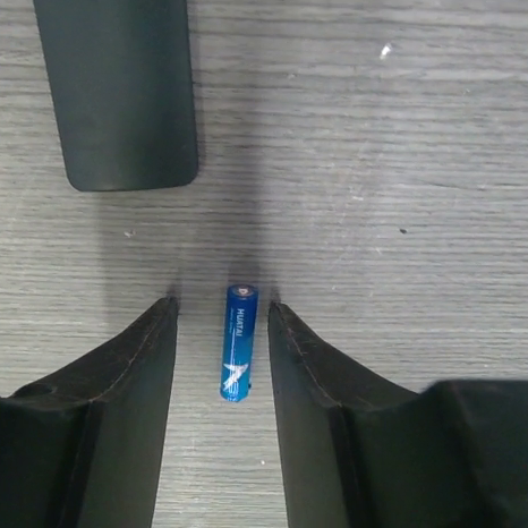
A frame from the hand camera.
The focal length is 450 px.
estimated width of the purple-and-blue battery located at (x=241, y=300) (centimetres)	1
range to the purple-and-blue battery located at (x=241, y=300) (centimetres)	15
